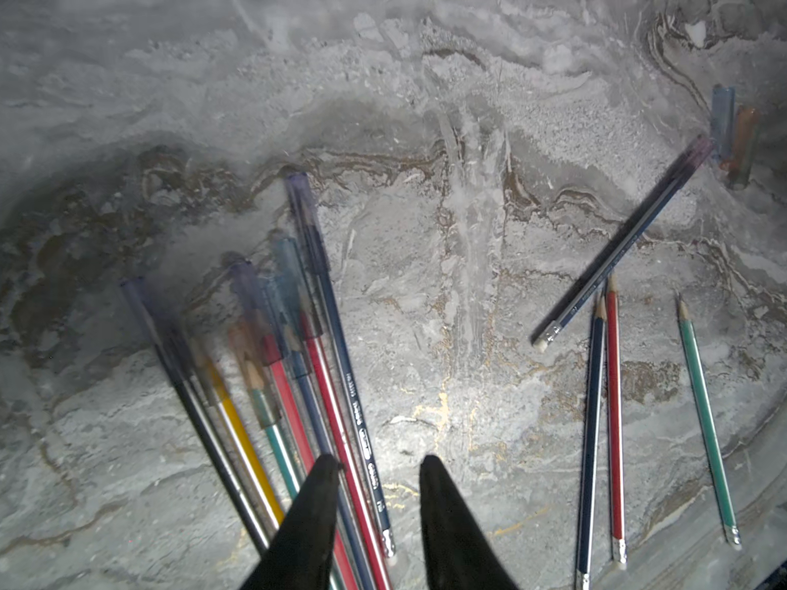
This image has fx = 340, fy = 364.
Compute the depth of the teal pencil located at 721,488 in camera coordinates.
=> It's roughly 9.7 inches from the lens.
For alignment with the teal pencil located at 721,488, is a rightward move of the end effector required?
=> Yes
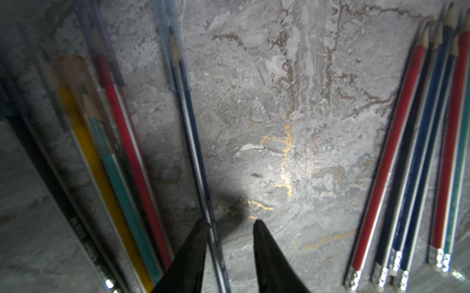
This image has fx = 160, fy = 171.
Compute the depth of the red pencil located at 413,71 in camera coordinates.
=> It's roughly 4.3 inches from the lens.
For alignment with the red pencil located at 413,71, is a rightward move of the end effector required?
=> Yes
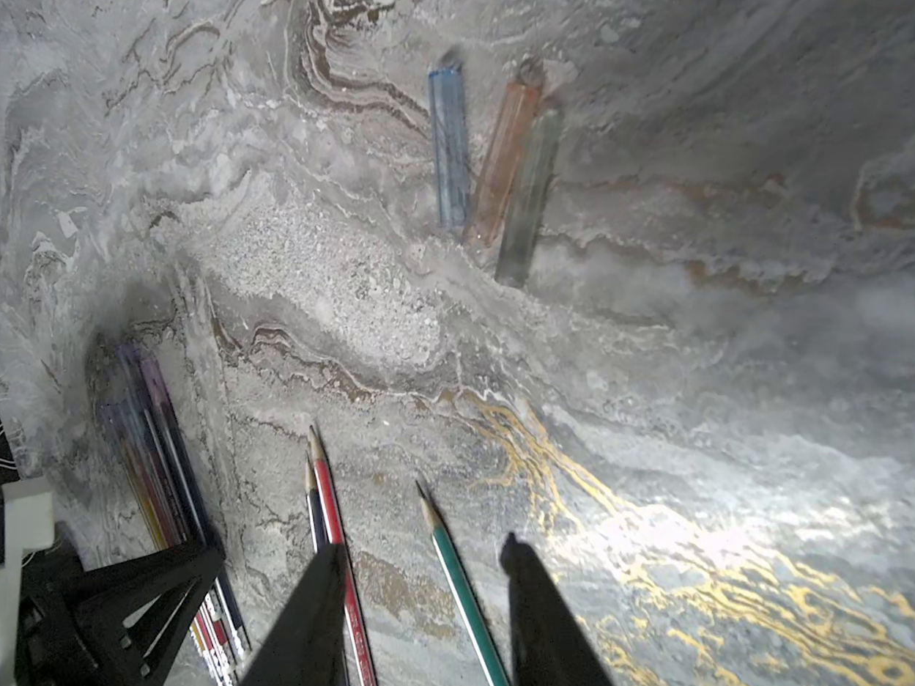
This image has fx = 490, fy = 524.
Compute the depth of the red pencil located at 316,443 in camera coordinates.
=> It's roughly 9.3 inches from the lens.
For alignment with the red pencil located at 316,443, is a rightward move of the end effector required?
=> No
